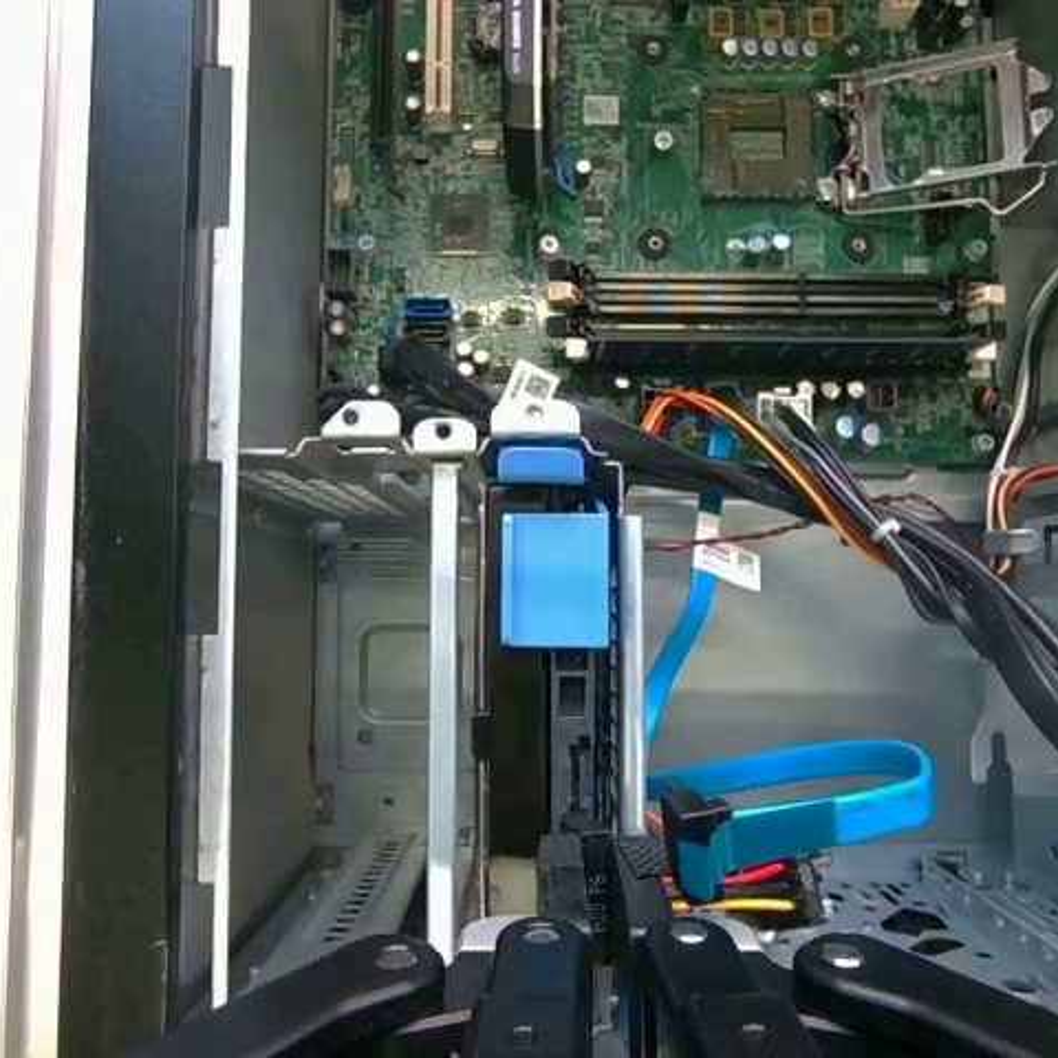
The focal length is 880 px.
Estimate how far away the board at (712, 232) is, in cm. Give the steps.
Actual span ≈ 24.3 cm
Edge pixels: (329, 232), (988, 232)
Span in the image = 988 - 329 = 659 px
Depth = focal length · actual span / span in the image = 880 · 24.3 / 659 = 32.4 cm
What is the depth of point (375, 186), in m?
0.319
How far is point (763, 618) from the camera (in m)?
0.330
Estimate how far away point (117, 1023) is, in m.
0.149
